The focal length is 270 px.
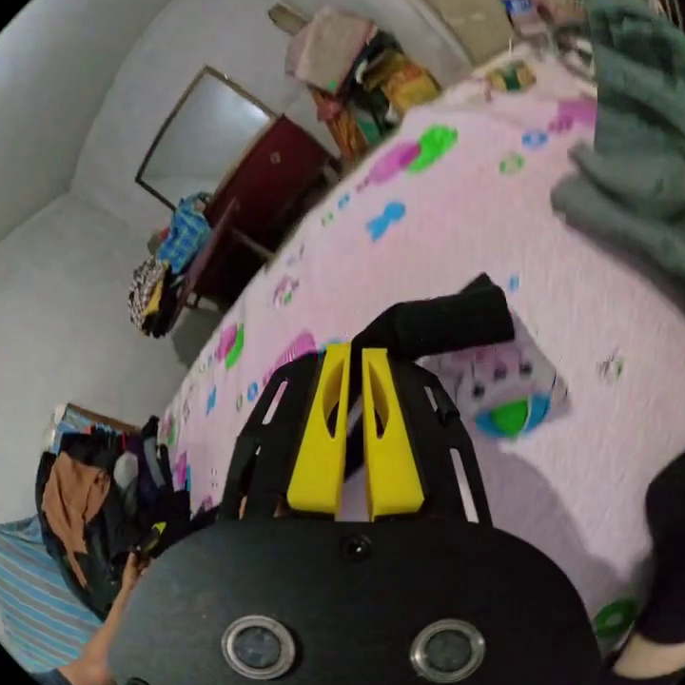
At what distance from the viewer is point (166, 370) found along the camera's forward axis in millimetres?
2154

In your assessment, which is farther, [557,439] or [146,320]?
[146,320]

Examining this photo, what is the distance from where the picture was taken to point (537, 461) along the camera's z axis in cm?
16.5

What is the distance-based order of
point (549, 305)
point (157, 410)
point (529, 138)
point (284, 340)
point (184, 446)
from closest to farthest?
point (549, 305) < point (529, 138) < point (284, 340) < point (184, 446) < point (157, 410)

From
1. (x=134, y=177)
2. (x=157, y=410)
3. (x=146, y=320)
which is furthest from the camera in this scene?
(x=134, y=177)

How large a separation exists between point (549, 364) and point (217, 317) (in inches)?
117.46

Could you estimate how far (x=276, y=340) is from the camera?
52.7 centimetres

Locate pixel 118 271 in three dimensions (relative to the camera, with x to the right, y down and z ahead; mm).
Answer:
(-2372, -730, 2198)

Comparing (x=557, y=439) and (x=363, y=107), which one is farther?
(x=363, y=107)

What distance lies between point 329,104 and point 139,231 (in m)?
2.798

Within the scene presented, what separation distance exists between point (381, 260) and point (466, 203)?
0.148 m

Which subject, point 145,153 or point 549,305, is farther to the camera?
point 145,153

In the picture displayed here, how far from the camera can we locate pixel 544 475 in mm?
157

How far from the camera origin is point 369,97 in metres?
1.628

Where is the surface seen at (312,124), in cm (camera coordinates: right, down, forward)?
(-33.6, -227.6, 225.4)

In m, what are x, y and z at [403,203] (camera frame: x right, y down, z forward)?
(0.099, -0.228, 0.398)

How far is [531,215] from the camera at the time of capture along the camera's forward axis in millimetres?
232

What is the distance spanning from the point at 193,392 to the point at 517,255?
0.972 meters

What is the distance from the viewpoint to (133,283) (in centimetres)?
158.1

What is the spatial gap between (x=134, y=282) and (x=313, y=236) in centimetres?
176.5

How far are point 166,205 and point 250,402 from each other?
11.038 ft

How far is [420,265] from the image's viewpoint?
326mm

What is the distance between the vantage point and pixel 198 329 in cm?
258.1
